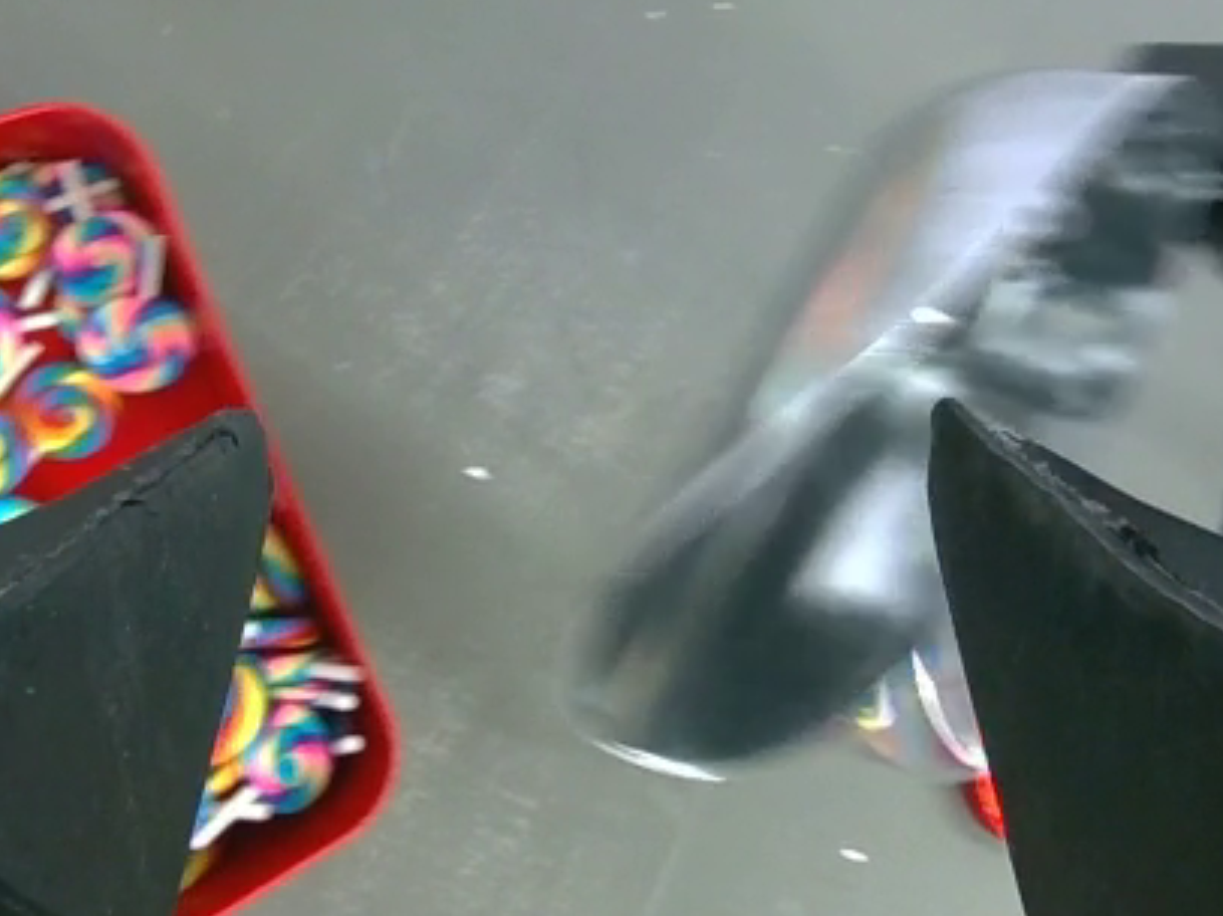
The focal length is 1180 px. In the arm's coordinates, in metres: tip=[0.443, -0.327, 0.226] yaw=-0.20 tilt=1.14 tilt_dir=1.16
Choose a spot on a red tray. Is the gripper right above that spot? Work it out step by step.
Red tray: at (344, 809)
Going straight down, the gripper lands at: (301, 497)
Offset right in the picture ≈ 0.007 m
Offset up in the picture ≈ -0.076 m
Picture right, in the arm's axes = (cos(yaw), sin(yaw)) = (cos(-0.20), sin(-0.20)) = (0.980, -0.199)
Picture up, in the arm's axes = (-sin(yaw), cos(yaw)) = (0.199, 0.980)
Move = offset right × picture right + offset up × picture up = 0.007 × (0.980, -0.199) + (-0.076) × (0.199, 0.980) = (-0.008, -0.076) m
Target = tip + move = (0.443, -0.327) + (-0.008, -0.076) = (0.435, -0.403) m
Distance to move = √((-0.008)² + (-0.076)²) = 0.076 m
Lined up (within 0.02 m)? 0.076 ≥ 0.02, so no
